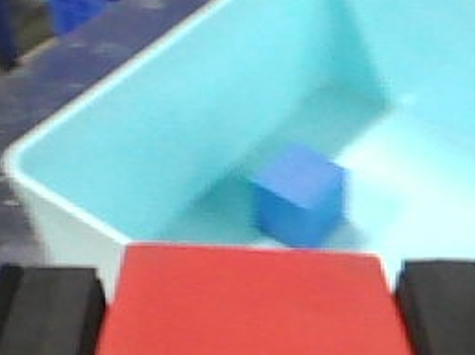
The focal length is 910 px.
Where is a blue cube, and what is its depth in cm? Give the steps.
Location: (302, 183)
Edges: (254, 195), (344, 195)
Span in the image = 344 - 254 = 90 px
True span: about 4.4 cm
Depth = focal length * true span / span in the image = 910 * 4.4 / 90 = 44.5 cm
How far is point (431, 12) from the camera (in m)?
0.473
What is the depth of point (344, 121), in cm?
51.9
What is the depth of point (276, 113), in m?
0.524
